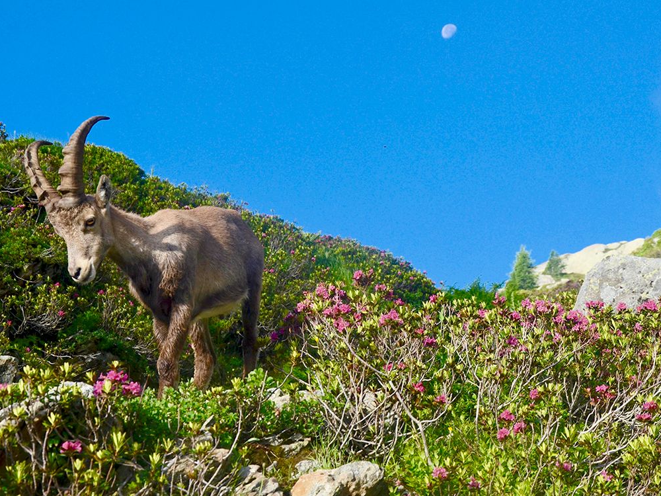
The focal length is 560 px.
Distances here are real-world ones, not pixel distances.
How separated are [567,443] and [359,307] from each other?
2.82 m

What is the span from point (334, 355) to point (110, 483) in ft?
10.2

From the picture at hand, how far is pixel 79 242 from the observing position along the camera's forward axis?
6399 millimetres

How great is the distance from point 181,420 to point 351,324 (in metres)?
2.38

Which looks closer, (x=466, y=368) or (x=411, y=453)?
(x=411, y=453)

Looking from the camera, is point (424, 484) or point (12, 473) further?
point (424, 484)

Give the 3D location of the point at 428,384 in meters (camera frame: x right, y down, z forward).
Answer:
(1.23, 1.72, 7.04)

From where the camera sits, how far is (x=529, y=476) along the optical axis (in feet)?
17.8

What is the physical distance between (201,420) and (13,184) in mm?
10656

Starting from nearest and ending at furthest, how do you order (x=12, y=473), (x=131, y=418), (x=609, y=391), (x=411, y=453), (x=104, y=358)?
(x=12, y=473), (x=131, y=418), (x=411, y=453), (x=609, y=391), (x=104, y=358)

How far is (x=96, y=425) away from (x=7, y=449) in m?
0.59

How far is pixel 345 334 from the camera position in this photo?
6.59m

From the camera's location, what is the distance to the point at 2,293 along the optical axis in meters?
9.90

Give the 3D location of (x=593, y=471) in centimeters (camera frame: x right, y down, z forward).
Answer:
(265, 225, 571)

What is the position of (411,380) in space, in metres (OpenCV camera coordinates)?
(0.82, 1.35, 5.70)

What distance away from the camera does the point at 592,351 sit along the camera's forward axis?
8.17 metres

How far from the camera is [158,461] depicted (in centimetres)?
380

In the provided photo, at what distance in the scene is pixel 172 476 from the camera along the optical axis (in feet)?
12.4

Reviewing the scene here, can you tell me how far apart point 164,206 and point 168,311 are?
8321mm

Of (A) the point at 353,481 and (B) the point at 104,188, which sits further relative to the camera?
(B) the point at 104,188

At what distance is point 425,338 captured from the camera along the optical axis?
6617 millimetres

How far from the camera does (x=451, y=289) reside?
55.7ft

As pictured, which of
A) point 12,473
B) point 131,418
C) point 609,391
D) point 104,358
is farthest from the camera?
point 104,358
